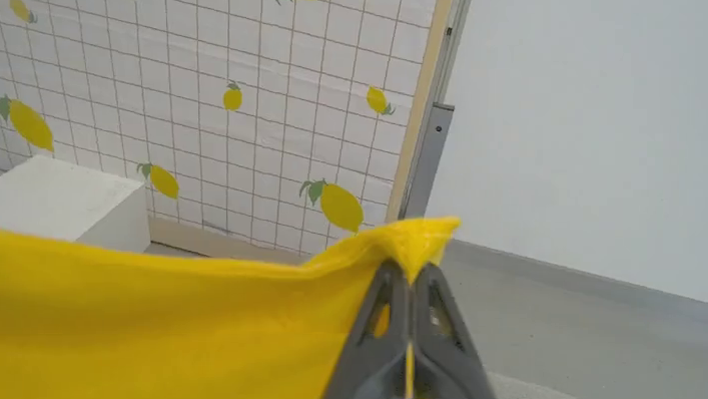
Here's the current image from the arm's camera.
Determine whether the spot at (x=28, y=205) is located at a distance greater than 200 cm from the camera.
no
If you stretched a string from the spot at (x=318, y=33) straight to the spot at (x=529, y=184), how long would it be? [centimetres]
51.3 cm
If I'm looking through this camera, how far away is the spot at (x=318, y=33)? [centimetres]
75.0 cm
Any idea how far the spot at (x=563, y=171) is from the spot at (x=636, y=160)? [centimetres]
13.4 cm
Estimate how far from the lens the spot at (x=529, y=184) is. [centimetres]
98.1 cm
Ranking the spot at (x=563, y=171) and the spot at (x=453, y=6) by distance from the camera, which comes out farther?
the spot at (x=563, y=171)
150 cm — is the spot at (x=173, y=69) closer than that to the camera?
yes
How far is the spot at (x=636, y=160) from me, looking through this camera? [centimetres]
90.9 cm
